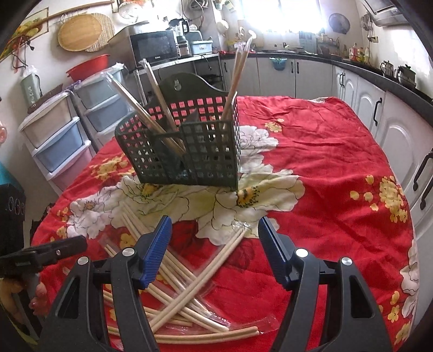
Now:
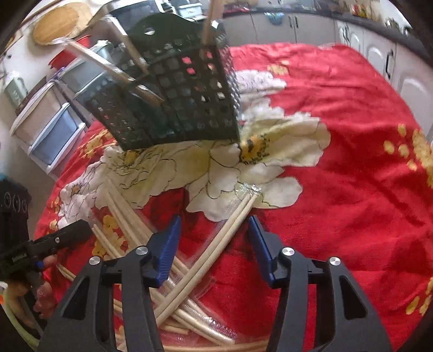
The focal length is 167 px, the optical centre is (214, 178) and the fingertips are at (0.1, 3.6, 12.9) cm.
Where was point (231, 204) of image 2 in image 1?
[229, 234]
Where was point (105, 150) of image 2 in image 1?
[123, 178]
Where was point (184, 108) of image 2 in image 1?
[200, 161]
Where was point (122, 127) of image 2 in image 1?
[144, 163]
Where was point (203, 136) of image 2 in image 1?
[211, 182]
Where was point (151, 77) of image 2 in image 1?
[179, 134]
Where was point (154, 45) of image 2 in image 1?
[180, 99]
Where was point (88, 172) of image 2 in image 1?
[103, 193]
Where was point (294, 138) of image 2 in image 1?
[277, 190]
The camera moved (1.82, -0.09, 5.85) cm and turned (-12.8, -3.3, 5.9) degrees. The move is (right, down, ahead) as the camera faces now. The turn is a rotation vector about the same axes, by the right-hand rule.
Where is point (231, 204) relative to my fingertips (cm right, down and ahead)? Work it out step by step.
In image 1: (229, 234)
Lens distortion: too large to triangulate
Depth ~ 13.3 cm
Right of the camera = (x - centre x) * depth / focal length = (231 - 214) * 13.3 / 167 = 1.4 cm
Down from the camera = (y - centre y) * depth / focal length = (204 - 178) * 13.3 / 167 = 2.1 cm
Offset = (right, down, depth) - fingertips = (1.4, 2.1, 13.3) - (0.1, 3.6, 12.9) = (1.3, -1.5, 0.4) cm
Would closing now pinch that exact spot? maybe
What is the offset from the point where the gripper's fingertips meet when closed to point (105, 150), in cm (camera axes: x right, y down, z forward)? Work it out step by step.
In image 1: (123, 178)
Lens distortion: too large to triangulate
Depth ~ 22.1 cm
Right of the camera ~ -17.3 cm
Down from the camera ~ -4.4 cm
Offset = (right, down, depth) - fingertips = (-17.3, -4.4, 22.1) - (0.1, 3.6, 12.9) = (-17.4, -8.0, 9.2) cm
Would closing now pinch that exact spot? no
